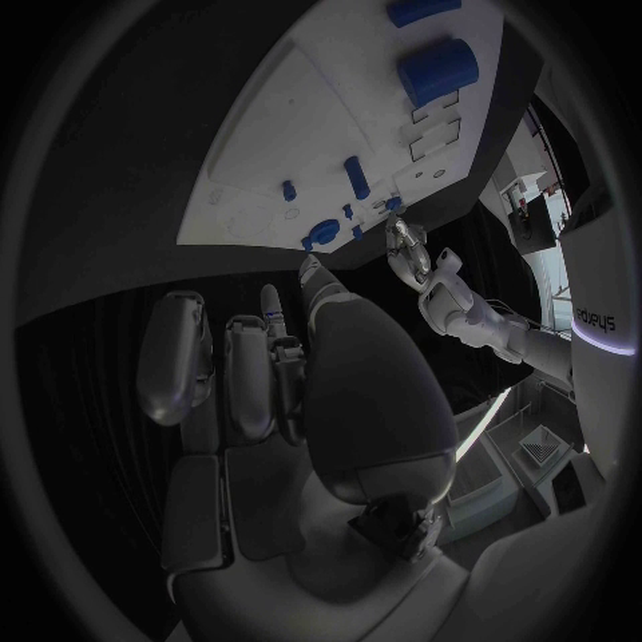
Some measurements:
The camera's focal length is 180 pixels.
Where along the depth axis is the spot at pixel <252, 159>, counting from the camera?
12.1 centimetres
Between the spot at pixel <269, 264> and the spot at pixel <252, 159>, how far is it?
29.6 centimetres
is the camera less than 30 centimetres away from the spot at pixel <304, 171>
yes
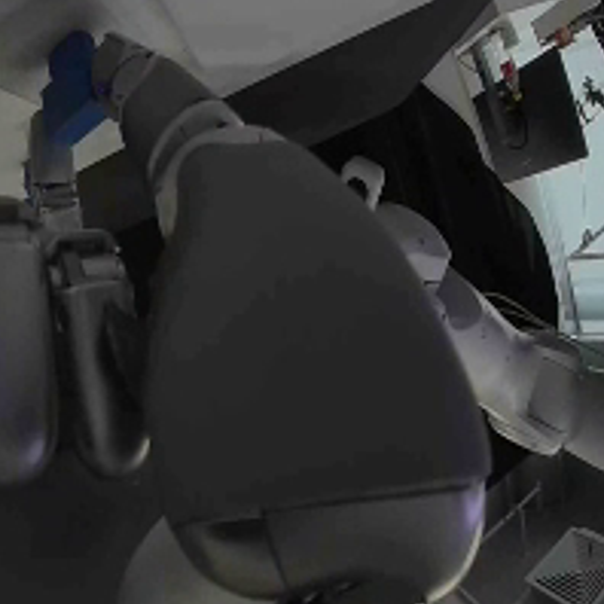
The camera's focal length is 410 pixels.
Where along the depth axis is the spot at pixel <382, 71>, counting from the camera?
39.7 centimetres
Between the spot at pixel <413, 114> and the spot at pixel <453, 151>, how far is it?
18.0 centimetres
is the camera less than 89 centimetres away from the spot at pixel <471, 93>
no
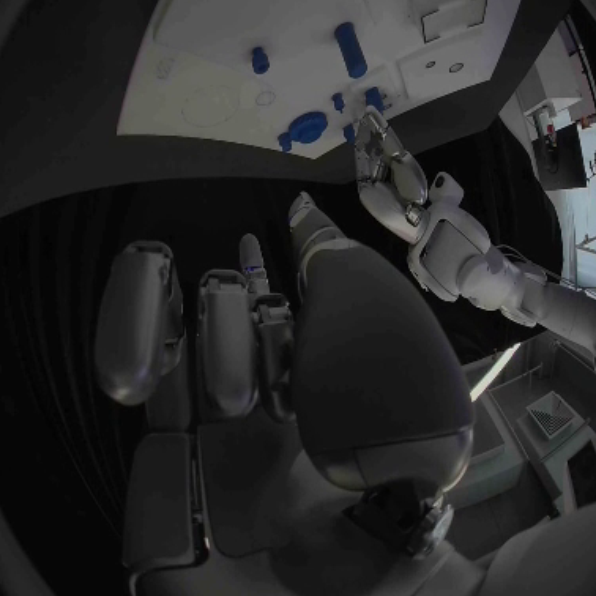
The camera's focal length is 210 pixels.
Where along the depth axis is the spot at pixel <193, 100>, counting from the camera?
15.6 centimetres
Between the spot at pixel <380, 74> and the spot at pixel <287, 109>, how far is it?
12.5 centimetres
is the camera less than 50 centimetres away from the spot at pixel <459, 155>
no
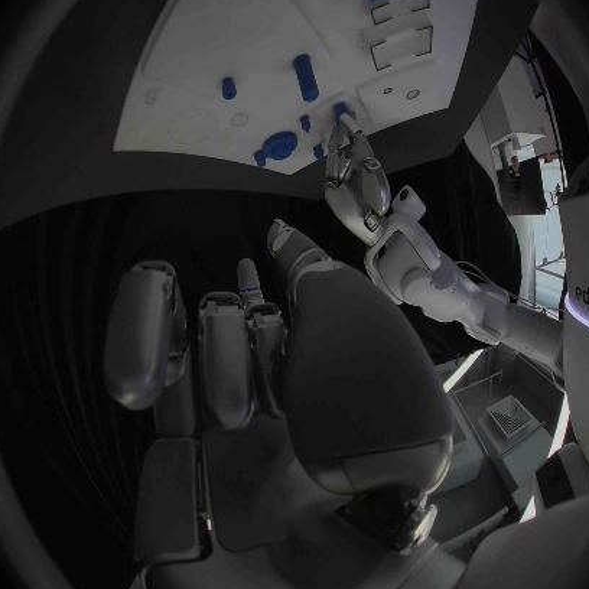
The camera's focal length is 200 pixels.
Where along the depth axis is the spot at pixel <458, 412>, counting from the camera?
184.0 centimetres
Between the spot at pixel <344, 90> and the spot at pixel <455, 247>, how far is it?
130.3 centimetres
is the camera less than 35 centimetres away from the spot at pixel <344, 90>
yes
